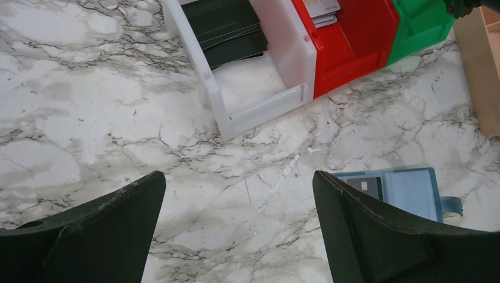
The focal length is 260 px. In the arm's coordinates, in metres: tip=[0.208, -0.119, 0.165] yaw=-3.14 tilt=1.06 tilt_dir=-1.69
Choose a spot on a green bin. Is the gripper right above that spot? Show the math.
Green bin: pixel (426, 23)
Where the gripper would land: (216, 183)
Offset right in the picture: about 0.280 m
Offset up in the picture: about 0.221 m
Picture right, in the arm's axes = (cos(yaw), sin(yaw)) = (cos(-3.14), sin(-3.14)) = (-1.000, -0.002)
Picture up, in the arm's axes = (-sin(yaw), cos(yaw)) = (0.002, -1.000)
Move = offset right * picture right + offset up * picture up = 0.280 * (-1.000, -0.002) + 0.221 * (0.002, -1.000) = (-0.280, -0.222) m
New position = tip + move = (0.208, -0.119) + (-0.280, -0.222) = (-0.072, -0.341) m
Length of the move = sqrt((-0.280)^2 + (-0.222)^2) = 0.357 m
Lined up (within 0.02 m)? 0.357 >= 0.02, so no
